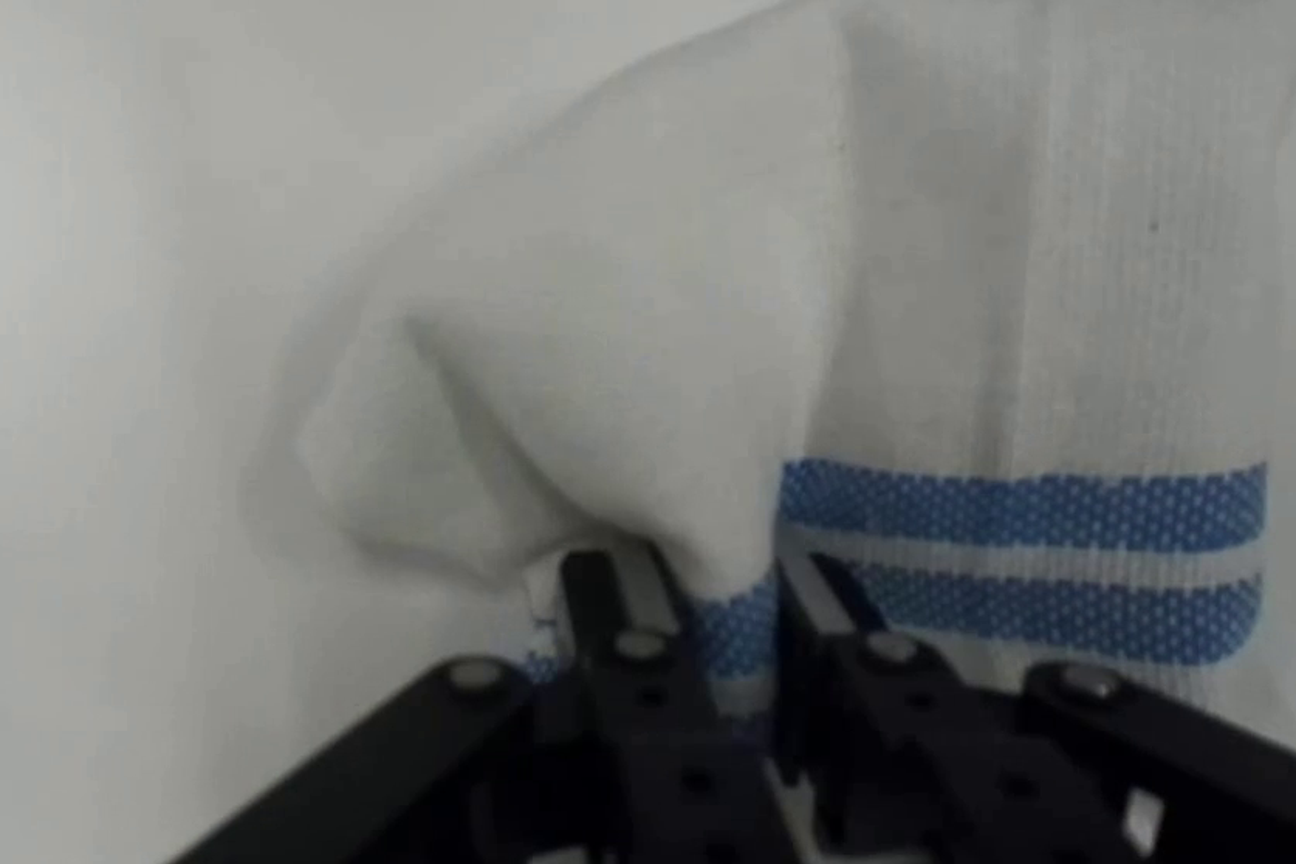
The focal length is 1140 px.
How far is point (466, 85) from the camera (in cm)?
17.4
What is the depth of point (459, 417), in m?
0.163
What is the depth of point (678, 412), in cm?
14.9
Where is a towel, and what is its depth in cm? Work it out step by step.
Location: (850, 294)
Endpoints: (363, 313), (1277, 329)
Span in the image = √((1277 - 363)² + (329 - 313)²) = 914 px
Actual span ≈ 11.6 cm
Distance = focal length · actual span / span in the image = 1140 · 11.6 / 914 = 14.5 cm
